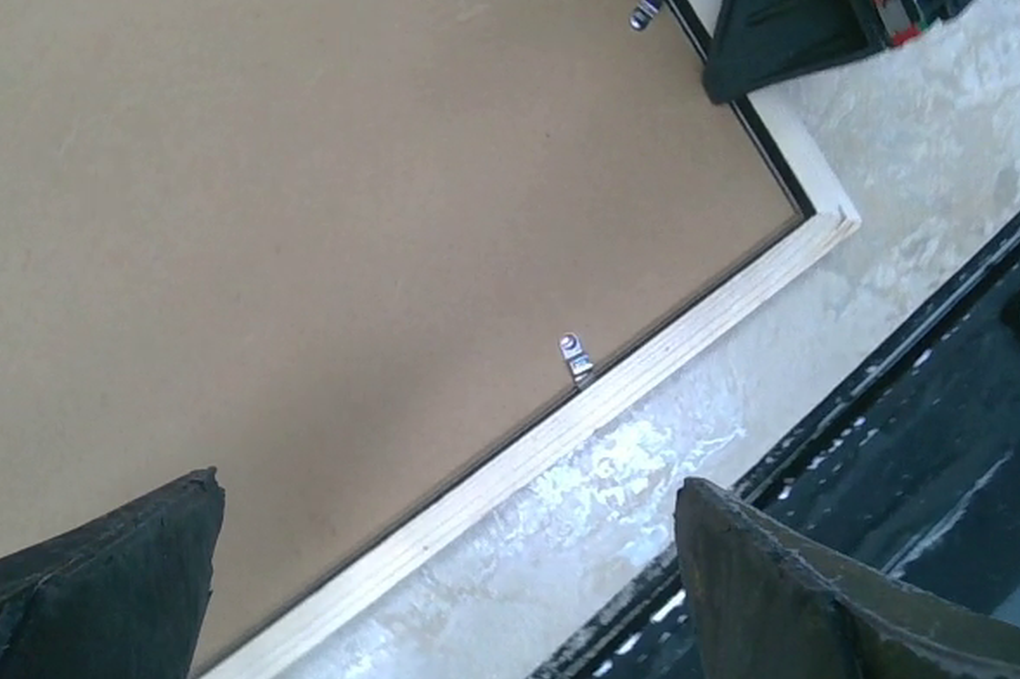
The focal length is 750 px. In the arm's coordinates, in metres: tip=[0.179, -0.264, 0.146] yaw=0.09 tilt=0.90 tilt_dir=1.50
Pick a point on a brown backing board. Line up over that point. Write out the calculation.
Brown backing board: pixel (205, 206)
Going straight down, the gripper lands at: (393, 451)
Gap right in the image ≈ -0.068 m
Gap up in the image ≈ 0.085 m
Image right, in the arm's axes = (cos(yaw), sin(yaw)) = (cos(0.09), sin(0.09)) = (0.996, 0.090)
Image up, in the arm's axes = (-sin(yaw), cos(yaw)) = (-0.090, 0.996)
Move = gap right * image right + gap up * image up = -0.068 * (0.996, 0.090) + 0.085 * (-0.090, 0.996) = (-0.075, 0.079) m
Goal = tip + move = (0.179, -0.264) + (-0.075, 0.079) = (0.104, -0.185) m
Length of the move = sqrt((-0.075)^2 + 0.079^2) = 0.109 m
Already lined up (within 0.02 m)? 0.109 >= 0.02, so no
